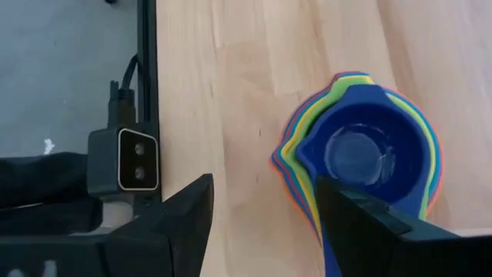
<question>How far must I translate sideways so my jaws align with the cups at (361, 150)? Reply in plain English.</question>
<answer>With respect to the gripper tips, the lateral displacement of the cups at (361, 150) is 4.9 cm right.</answer>
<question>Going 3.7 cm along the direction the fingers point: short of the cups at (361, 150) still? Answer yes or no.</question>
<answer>no</answer>
